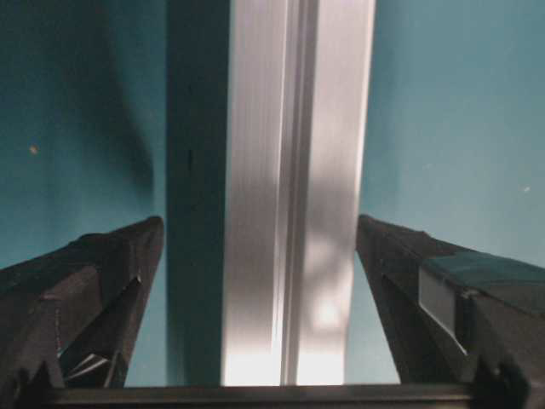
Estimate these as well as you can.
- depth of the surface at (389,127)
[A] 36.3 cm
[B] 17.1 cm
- B
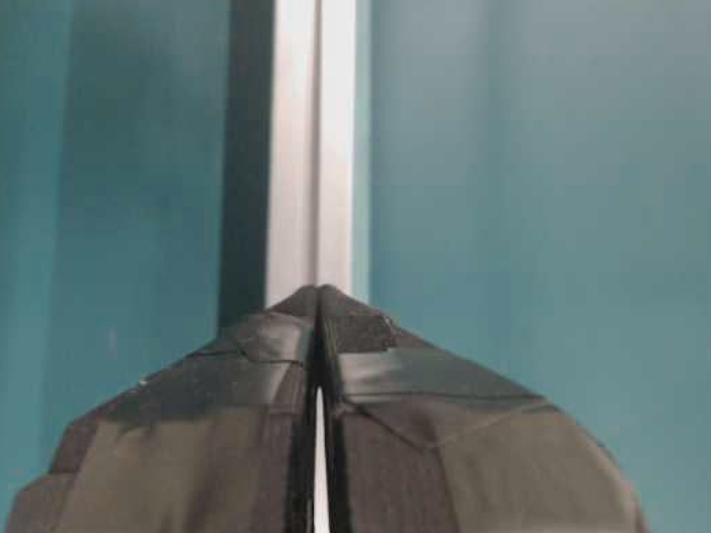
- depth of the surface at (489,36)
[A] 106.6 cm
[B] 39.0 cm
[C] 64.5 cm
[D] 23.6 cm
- B
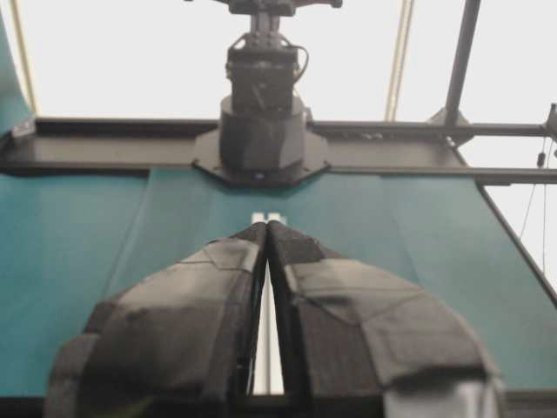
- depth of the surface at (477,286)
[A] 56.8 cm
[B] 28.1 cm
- A
